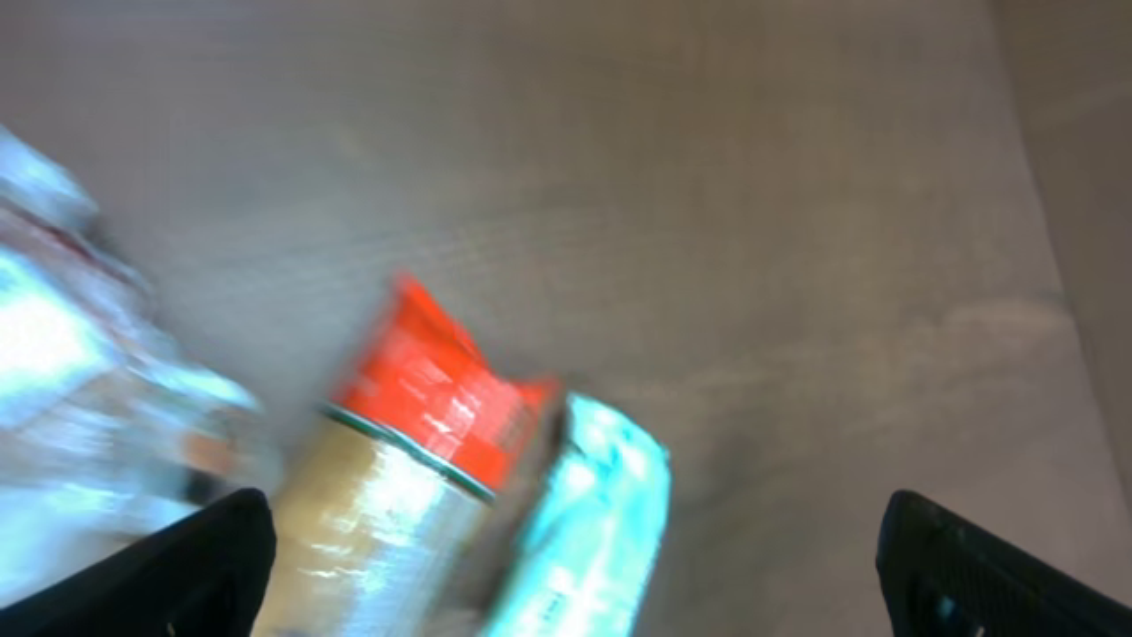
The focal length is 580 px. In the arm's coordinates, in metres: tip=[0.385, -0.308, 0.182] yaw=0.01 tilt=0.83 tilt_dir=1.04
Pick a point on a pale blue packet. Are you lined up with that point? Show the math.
Pale blue packet: at (588, 542)
Going straight down, the gripper lands at: (377, 481)
Offset right in the image ≈ 0.102 m
Offset up in the image ≈ -0.029 m
Image right, in the arm's axes = (cos(yaw), sin(yaw)) = (cos(0.01), sin(0.01)) = (1.000, 0.010)
Image up, in the arm's axes = (-sin(yaw), cos(yaw)) = (-0.010, 1.000)
Move = offset right · image right + offset up · image up = 0.102 · (1.000, 0.010) + (-0.029) · (-0.010, 1.000) = (0.102, -0.028) m
Goal = tip + move = (0.385, -0.308) + (0.102, -0.028) = (0.487, -0.336) m
Distance to move = √(0.102² + (-0.028)²) = 0.106 m
Lined up (within 0.02 m)? 0.106 ≥ 0.02, so no
